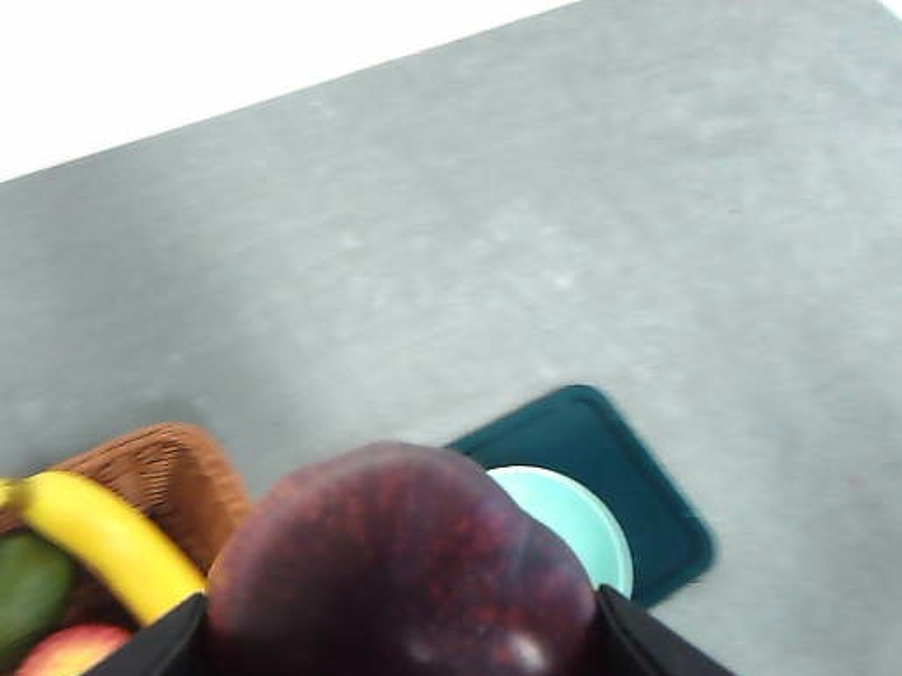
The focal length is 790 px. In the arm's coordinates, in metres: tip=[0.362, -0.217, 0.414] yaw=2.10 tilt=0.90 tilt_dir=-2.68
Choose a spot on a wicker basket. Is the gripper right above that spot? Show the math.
Wicker basket: pixel (174, 463)
Going straight down, the gripper lands at: (412, 612)
Gap right in the picture ≈ -0.119 m
Gap up in the picture ≈ 0.193 m
Picture right, in the arm's axes = (cos(yaw), sin(yaw)) = (cos(2.10), sin(2.10)) = (-0.505, 0.863)
Picture up, in the arm's axes = (-sin(yaw), cos(yaw)) = (-0.863, -0.505)
Move = gap right · picture right + gap up · picture up = -0.119 · (-0.505, 0.863) + 0.193 · (-0.863, -0.505) = (-0.106, -0.200) m
Target = tip + move = (0.362, -0.217) + (-0.106, -0.200) = (0.256, -0.417) m
Distance to move = √((-0.106)² + (-0.200)²) = 0.226 m
Lined up (within 0.02 m)? 0.226 ≥ 0.02, so no
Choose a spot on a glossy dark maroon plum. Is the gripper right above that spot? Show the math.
Glossy dark maroon plum: pixel (401, 640)
Going straight down, the gripper lands at: (412, 612)
Gap right in the picture ≈ -0.003 m
Gap up in the picture ≈ -0.010 m
Picture right, in the arm's axes = (cos(yaw), sin(yaw)) = (cos(2.10), sin(2.10)) = (-0.505, 0.863)
Picture up, in the arm's axes = (-sin(yaw), cos(yaw)) = (-0.863, -0.505)
Move = gap right · picture right + gap up · picture up = -0.003 · (-0.505, 0.863) + (-0.010) · (-0.863, -0.505) = (0.010, 0.002) m
Target = tip + move = (0.362, -0.217) + (0.010, 0.002) = (0.372, -0.215) m
Distance to move = √(0.010² + 0.002²) = 0.010 m
Lined up (within 0.02 m)? 0.010 < 0.02, so yes
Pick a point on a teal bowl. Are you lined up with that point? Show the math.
Teal bowl: pixel (577, 528)
Going straight down, the gripper lands at: (412, 612)
Gap right in the picture ≈ 0.137 m
Gap up in the picture ≈ 0.167 m
Picture right, in the arm's axes = (cos(yaw), sin(yaw)) = (cos(2.10), sin(2.10)) = (-0.505, 0.863)
Picture up, in the arm's axes = (-sin(yaw), cos(yaw)) = (-0.863, -0.505)
Move = gap right · picture right + gap up · picture up = 0.137 · (-0.505, 0.863) + 0.167 · (-0.863, -0.505) = (-0.213, 0.034) m
Target = tip + move = (0.362, -0.217) + (-0.213, 0.034) = (0.149, -0.183) m
Distance to move = √((-0.213)² + 0.034²) = 0.216 m
Lined up (within 0.02 m)? 0.216 ≥ 0.02, so no
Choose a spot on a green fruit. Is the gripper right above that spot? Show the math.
Green fruit: pixel (9, 598)
Going straight down, the gripper lands at: (412, 612)
Gap right in the picture ≈ -0.190 m
Gap up in the picture ≈ 0.103 m
Picture right, in the arm's axes = (cos(yaw), sin(yaw)) = (cos(2.10), sin(2.10)) = (-0.505, 0.863)
Picture up, in the arm's axes = (-sin(yaw), cos(yaw)) = (-0.863, -0.505)
Move = gap right · picture right + gap up · picture up = -0.190 · (-0.505, 0.863) + 0.103 · (-0.863, -0.505) = (0.007, -0.216) m
Target = tip + move = (0.362, -0.217) + (0.007, -0.216) = (0.369, -0.433) m
Distance to move = √(0.007² + (-0.216)²) = 0.216 m
Lined up (within 0.02 m)? 0.216 ≥ 0.02, so no
